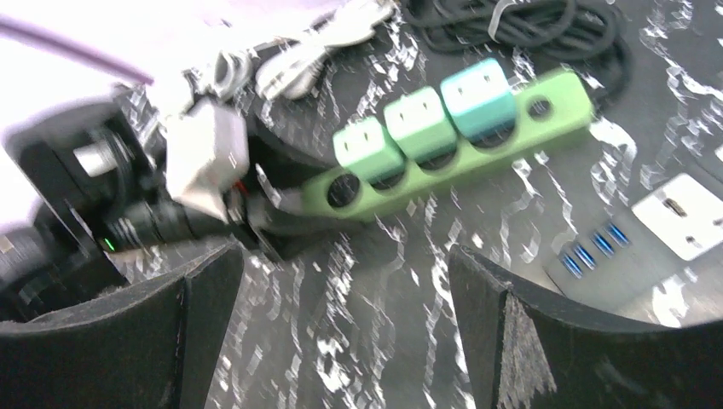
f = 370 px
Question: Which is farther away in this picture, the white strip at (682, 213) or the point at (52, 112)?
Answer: the point at (52, 112)

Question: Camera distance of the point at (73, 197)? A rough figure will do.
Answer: approximately 24 cm

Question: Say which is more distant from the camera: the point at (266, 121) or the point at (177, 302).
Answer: the point at (266, 121)

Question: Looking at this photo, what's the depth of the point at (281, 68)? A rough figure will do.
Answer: approximately 42 cm

